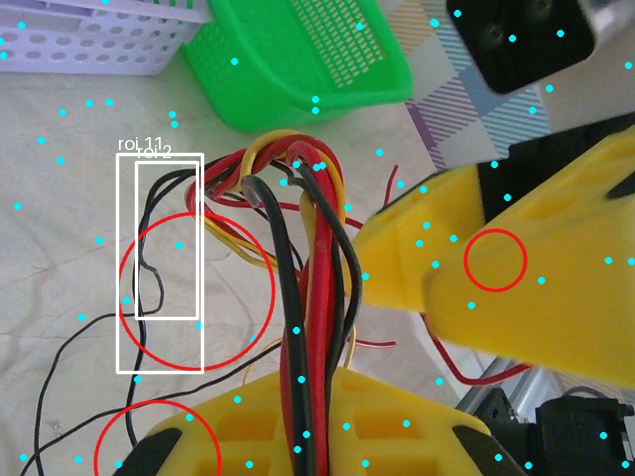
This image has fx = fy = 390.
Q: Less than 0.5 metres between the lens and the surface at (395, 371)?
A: yes
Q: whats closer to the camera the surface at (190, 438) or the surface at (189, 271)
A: the surface at (190, 438)
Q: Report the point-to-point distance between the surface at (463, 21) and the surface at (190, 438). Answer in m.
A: 0.152 metres
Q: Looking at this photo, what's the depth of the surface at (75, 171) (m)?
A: 0.262 metres
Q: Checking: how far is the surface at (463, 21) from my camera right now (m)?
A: 0.137 metres
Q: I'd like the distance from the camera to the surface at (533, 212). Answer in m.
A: 0.079 metres
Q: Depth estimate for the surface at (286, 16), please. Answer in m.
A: 0.499 metres
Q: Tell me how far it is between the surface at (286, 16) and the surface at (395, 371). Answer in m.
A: 0.451 metres
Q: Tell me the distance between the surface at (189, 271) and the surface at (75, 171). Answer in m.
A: 0.102 metres
